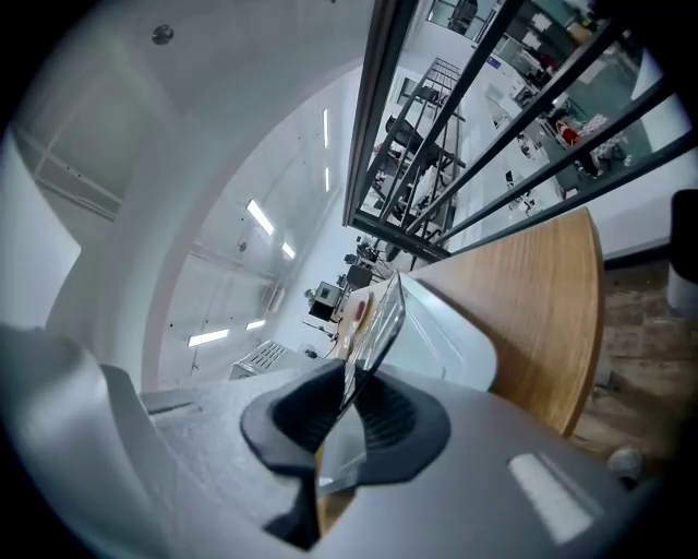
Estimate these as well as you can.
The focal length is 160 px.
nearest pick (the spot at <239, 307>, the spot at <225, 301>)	The spot at <225, 301>.
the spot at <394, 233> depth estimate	0.99 metres.
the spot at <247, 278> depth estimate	4.05 metres.
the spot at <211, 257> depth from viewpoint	2.62 metres.
